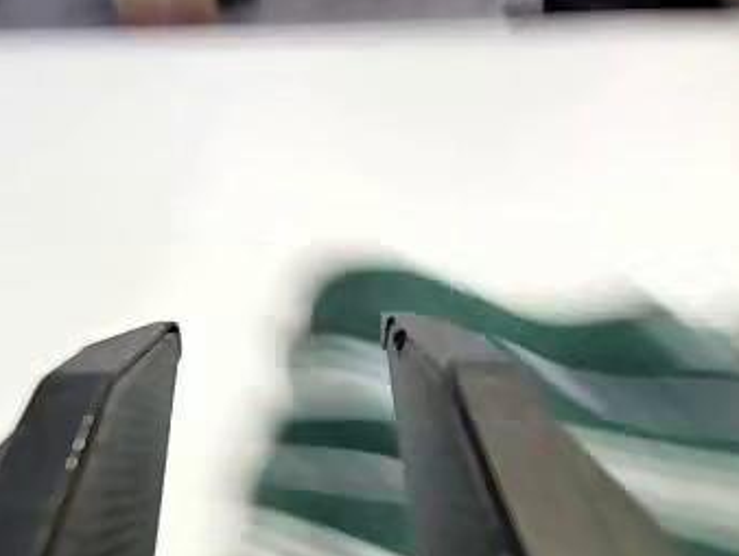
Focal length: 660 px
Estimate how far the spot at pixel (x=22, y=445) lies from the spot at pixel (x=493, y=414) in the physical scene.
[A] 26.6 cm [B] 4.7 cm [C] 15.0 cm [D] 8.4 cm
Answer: B
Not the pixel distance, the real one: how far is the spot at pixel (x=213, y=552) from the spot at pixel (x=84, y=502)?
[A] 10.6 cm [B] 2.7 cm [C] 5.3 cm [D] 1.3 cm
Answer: A
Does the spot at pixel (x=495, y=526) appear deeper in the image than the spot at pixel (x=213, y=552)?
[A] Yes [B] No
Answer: B
